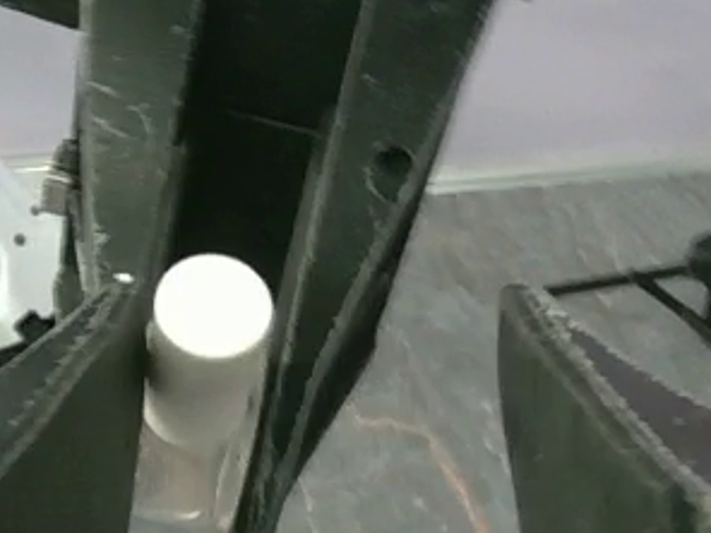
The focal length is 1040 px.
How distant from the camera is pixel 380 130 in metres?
0.178

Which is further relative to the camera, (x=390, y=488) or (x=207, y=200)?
(x=390, y=488)

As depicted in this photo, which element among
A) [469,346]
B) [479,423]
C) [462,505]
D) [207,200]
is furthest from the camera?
[469,346]

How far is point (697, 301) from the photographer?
686 millimetres

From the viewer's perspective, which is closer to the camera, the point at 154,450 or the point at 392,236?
the point at 154,450

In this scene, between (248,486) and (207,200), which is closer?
(248,486)

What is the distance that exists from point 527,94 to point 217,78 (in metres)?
0.658

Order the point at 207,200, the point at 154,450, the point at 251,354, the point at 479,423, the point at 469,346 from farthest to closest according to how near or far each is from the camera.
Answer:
the point at 469,346 → the point at 479,423 → the point at 207,200 → the point at 154,450 → the point at 251,354

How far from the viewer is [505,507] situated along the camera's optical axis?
0.588m

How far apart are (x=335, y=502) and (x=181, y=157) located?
448 millimetres

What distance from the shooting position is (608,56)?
805mm

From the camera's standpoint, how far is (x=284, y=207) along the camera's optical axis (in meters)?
0.213

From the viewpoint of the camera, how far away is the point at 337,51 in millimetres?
191

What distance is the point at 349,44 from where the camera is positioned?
0.190 m

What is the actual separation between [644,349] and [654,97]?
26.4 cm

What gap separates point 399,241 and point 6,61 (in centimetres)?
66.9

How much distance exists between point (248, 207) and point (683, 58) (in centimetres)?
67.5

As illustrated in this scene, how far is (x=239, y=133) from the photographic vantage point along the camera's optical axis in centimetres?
20.4

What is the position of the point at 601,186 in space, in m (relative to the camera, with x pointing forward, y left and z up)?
(0.775, -0.183, 0.061)

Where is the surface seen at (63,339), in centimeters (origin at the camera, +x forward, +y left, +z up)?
(11.8, 3.3, -0.8)

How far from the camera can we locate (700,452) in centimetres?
8.7

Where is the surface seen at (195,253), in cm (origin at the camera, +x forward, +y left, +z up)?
(22.2, 3.4, 0.3)

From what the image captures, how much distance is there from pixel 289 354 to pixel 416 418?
46.7cm
